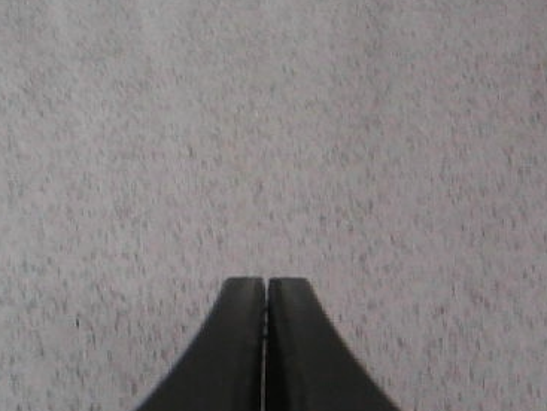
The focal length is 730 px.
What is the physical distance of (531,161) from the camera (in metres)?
0.440

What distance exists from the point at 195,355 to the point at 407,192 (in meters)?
0.346

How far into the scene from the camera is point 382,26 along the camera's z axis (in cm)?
54.1

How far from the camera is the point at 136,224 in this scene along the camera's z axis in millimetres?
414

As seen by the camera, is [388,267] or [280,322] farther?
[388,267]

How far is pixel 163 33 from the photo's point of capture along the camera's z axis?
54.2 cm

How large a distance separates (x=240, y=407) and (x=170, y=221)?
335 millimetres

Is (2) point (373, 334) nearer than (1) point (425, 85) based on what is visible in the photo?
Yes

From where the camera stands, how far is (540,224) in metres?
0.407

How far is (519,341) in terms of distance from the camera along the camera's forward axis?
14.09 inches

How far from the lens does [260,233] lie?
0.408 metres

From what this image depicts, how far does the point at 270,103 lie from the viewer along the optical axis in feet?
1.585

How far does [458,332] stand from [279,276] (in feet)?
0.306

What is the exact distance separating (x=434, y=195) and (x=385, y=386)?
126mm

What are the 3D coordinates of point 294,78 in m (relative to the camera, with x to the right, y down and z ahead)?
(0.014, -0.088, 0.501)

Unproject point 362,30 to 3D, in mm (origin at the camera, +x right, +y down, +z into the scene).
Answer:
(66, -130, 537)

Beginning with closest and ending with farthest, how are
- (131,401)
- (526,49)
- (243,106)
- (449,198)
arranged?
(131,401), (449,198), (243,106), (526,49)

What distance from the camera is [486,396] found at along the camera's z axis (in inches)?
13.35

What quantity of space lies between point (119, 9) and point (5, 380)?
31.8cm

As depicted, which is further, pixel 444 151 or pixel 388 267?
pixel 444 151

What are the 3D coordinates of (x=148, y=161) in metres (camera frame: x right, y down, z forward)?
(-0.077, -0.027, 0.449)

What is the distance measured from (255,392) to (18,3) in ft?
1.795

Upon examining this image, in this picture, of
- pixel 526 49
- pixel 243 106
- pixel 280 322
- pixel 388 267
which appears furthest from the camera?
pixel 526 49
